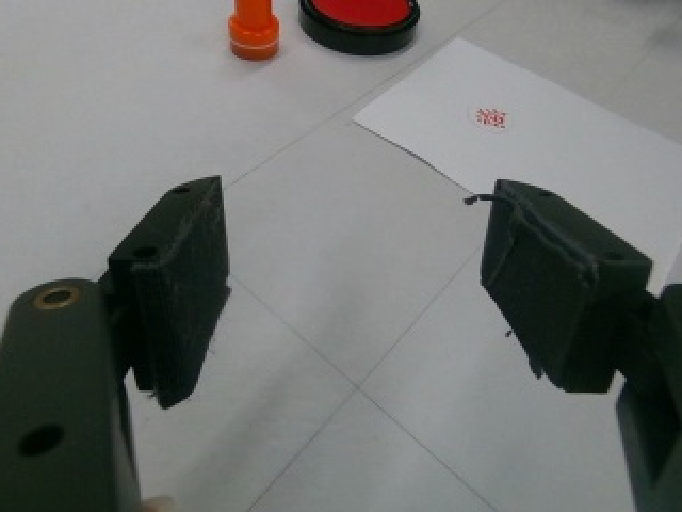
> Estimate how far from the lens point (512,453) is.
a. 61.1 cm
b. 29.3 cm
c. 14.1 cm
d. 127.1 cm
c
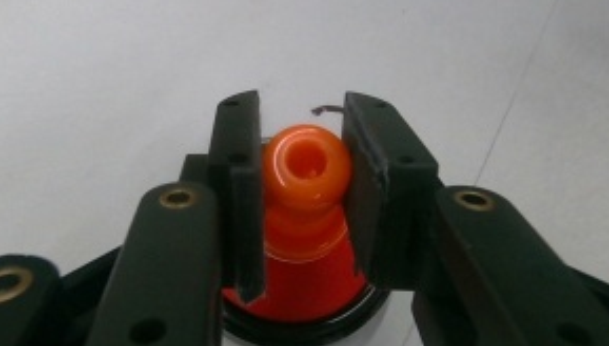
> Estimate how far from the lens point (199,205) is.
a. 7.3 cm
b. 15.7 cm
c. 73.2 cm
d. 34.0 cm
a
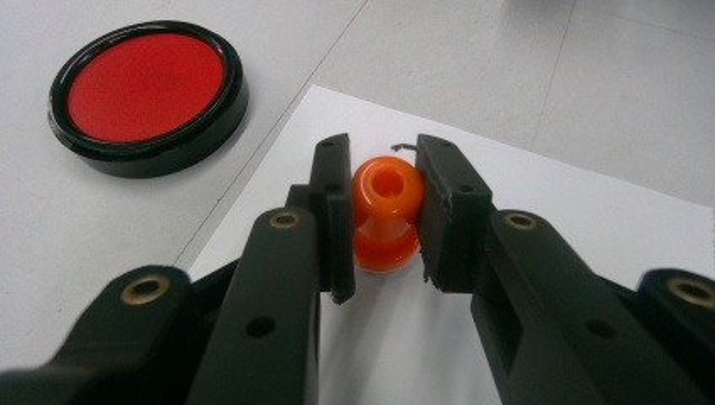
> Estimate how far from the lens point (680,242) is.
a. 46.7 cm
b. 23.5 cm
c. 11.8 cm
c
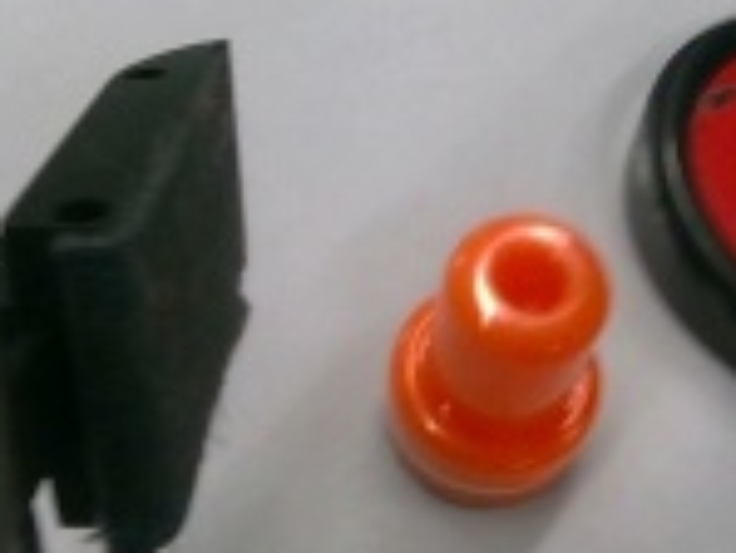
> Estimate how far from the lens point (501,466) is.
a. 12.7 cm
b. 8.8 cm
a
